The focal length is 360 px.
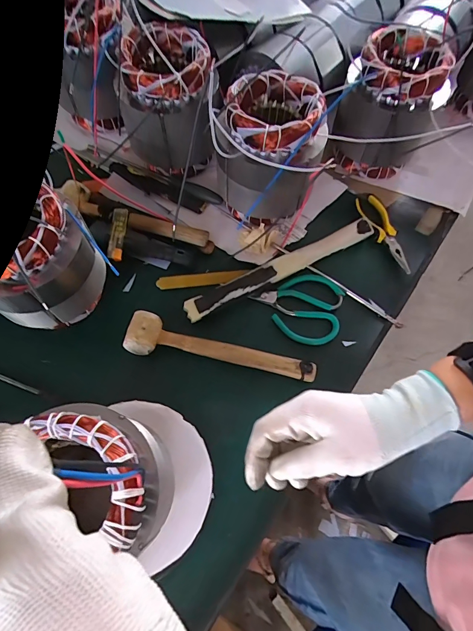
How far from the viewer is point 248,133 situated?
46.5 cm

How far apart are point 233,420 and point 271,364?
0.300ft

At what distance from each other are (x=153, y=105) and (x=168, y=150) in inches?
2.78

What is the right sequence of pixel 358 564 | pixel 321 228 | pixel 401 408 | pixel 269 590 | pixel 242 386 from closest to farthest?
pixel 401 408
pixel 242 386
pixel 358 564
pixel 321 228
pixel 269 590

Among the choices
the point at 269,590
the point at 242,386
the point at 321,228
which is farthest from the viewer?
the point at 269,590

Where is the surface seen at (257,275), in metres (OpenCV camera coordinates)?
(0.032, -0.059, 0.538)

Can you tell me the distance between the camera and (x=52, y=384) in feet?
1.628

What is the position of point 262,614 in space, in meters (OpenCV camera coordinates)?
(0.076, 0.865, 1.046)

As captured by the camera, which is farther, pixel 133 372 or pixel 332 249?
pixel 332 249

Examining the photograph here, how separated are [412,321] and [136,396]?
1254 mm

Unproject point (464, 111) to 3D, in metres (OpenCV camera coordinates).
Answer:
(0.471, -0.423, 0.748)

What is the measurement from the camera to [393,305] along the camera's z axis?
55.5cm

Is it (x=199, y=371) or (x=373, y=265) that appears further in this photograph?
(x=373, y=265)

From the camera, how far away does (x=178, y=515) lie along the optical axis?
43.0 centimetres

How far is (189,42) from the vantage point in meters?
0.536

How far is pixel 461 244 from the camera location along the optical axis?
1604 mm

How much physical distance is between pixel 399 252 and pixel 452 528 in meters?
0.391

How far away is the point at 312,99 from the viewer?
0.492 m

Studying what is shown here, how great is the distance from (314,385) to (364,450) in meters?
0.226

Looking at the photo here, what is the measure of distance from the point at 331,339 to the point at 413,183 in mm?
374

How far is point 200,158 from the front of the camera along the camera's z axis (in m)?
0.639

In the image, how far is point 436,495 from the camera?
541 millimetres

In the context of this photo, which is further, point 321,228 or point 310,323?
point 321,228
